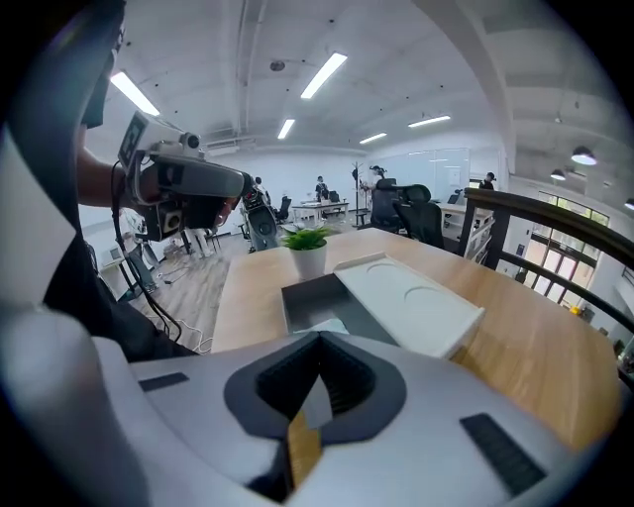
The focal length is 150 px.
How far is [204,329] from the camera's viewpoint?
1.174 metres

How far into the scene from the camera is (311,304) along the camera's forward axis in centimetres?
31.7

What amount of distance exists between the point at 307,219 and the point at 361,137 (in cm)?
403.2

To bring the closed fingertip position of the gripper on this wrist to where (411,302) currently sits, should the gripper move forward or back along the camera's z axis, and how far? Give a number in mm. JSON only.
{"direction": "forward", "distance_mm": 99}

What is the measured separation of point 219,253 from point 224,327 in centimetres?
364.9

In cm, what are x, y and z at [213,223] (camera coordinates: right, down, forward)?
(-14.1, -4.5, 17.3)

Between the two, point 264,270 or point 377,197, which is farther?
point 377,197

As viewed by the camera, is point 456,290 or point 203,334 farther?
point 203,334

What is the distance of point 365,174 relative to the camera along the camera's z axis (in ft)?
17.854

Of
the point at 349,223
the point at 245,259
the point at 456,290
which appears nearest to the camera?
the point at 456,290

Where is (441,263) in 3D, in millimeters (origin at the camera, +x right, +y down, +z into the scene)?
(420, 24, 429)

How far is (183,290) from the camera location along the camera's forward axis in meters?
1.800

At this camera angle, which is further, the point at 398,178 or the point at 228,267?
the point at 398,178

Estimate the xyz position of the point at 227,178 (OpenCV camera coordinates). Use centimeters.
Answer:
(-8.5, -7.3, 11.7)

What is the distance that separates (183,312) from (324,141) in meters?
6.172

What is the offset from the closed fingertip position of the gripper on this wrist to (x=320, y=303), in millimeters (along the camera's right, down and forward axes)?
(11, 49, 212)

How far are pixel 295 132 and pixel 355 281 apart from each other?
583.6 centimetres

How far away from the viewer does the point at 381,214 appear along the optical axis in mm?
2251

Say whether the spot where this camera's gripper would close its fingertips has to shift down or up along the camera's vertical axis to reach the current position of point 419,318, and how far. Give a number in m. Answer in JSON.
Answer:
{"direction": "down", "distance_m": 0.032}

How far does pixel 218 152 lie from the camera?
3.658m

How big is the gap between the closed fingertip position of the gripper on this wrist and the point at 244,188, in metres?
0.139

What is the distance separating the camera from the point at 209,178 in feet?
0.368

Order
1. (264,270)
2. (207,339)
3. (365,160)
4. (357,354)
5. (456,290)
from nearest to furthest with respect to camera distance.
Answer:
(357,354), (456,290), (264,270), (207,339), (365,160)

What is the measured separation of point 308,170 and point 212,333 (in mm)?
5302

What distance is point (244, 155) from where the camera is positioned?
4054 mm

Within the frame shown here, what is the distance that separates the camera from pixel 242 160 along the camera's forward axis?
4.081 metres

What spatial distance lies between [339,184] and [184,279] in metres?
5.472
